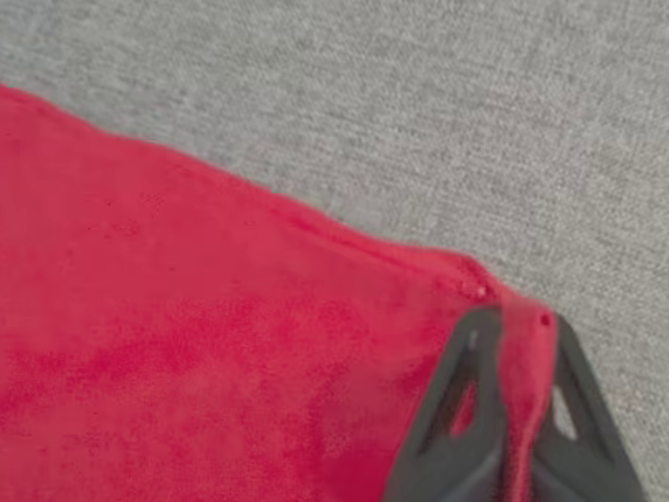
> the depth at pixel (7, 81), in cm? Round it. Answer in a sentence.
The camera is separated from pixel (7, 81) by 16 cm.
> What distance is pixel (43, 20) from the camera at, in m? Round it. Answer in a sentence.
The distance between the lens and pixel (43, 20) is 0.16 m.
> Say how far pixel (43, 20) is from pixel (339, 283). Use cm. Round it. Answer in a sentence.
The actual distance between pixel (43, 20) and pixel (339, 283) is close to 8 cm.
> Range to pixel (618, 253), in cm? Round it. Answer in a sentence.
From where the picture was taken, pixel (618, 253) is about 14 cm away.
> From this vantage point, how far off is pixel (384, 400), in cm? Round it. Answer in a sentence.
The distance from the camera to pixel (384, 400) is 13 cm.
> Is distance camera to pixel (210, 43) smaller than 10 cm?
no
